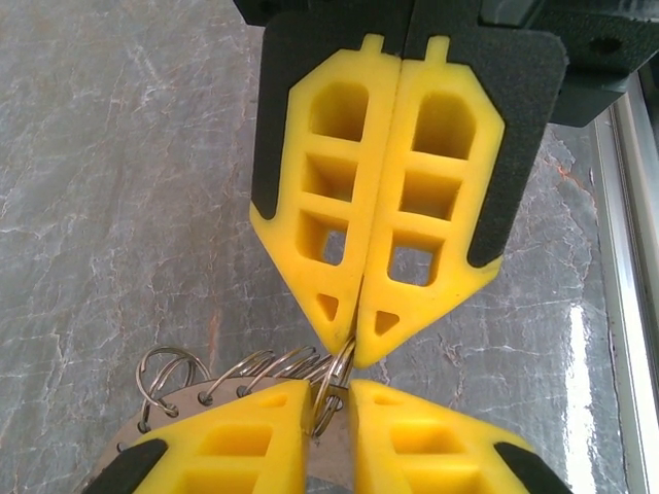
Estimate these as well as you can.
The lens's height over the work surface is 19.3 centimetres.
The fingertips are 9.7 centimetres off the work surface.
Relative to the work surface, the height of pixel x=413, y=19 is 15.5 centimetres.
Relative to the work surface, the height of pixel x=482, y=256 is 12.6 centimetres.
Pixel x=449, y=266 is 12.4 centimetres above the work surface.
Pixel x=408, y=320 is 11.5 centimetres above the work surface.
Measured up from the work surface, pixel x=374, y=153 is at 13.9 centimetres.
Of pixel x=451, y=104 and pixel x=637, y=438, pixel x=451, y=104 is higher.
